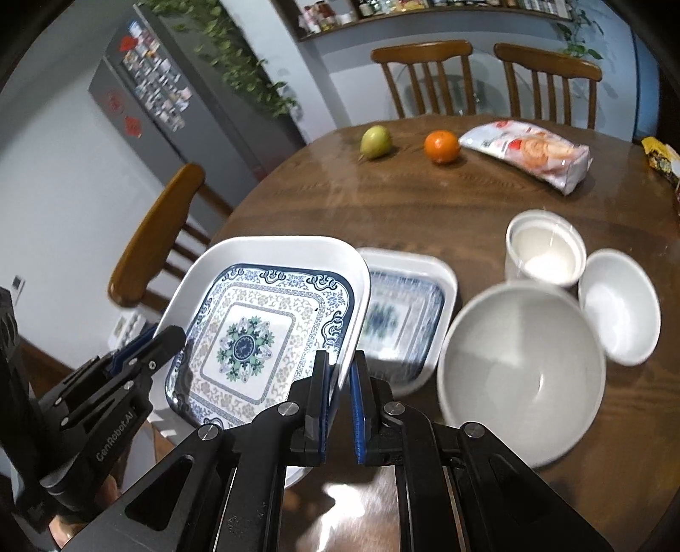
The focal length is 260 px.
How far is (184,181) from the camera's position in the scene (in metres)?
0.554

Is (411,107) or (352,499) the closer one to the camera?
(352,499)

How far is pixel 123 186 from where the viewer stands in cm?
118.9

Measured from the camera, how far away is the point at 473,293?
248 mm

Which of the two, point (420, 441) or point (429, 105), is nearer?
point (420, 441)

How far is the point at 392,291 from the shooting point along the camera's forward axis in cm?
28.3

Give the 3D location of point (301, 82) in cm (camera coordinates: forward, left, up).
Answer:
(101.4, 18.1, 106.2)

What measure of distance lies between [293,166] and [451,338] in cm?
53.9

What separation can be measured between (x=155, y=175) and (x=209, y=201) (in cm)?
123.8

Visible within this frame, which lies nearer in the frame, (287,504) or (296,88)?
(287,504)

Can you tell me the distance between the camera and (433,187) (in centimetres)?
35.3

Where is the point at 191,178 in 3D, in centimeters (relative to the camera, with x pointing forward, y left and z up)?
(56.9, 38.6, 29.8)

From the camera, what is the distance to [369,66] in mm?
968

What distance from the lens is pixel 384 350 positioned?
25.2 cm

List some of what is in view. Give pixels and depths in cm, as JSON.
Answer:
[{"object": "large white bowl", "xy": [523, 374], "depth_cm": 18.1}, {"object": "table", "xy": [383, 204], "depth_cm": 37.2}, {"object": "raised patterned plate", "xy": [264, 327], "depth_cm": 15.3}]

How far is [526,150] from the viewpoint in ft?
0.877

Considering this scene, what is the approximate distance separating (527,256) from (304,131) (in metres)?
1.455

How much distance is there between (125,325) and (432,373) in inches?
66.02
